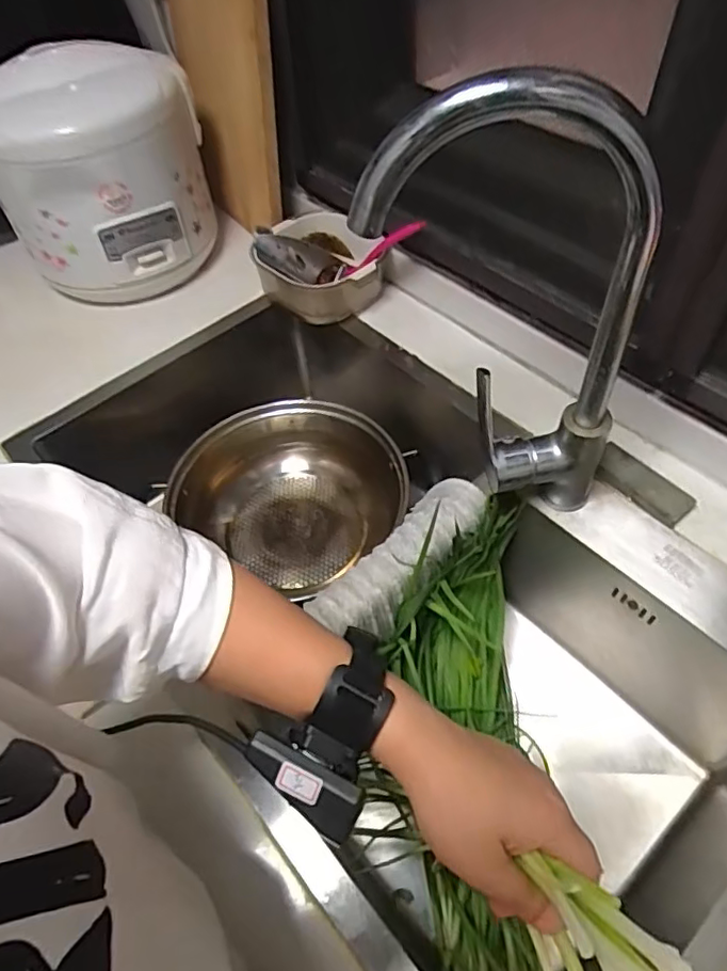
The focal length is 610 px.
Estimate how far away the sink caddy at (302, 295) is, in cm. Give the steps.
Edge pixels: (252, 263), (387, 263)
Actual size ≈ 17.4 cm
Apparent size = 387 − 252 = 135 px
Depth = focal length × actual size ÷ apparent size = 610 × 17.4 ÷ 135 = 78.6 cm
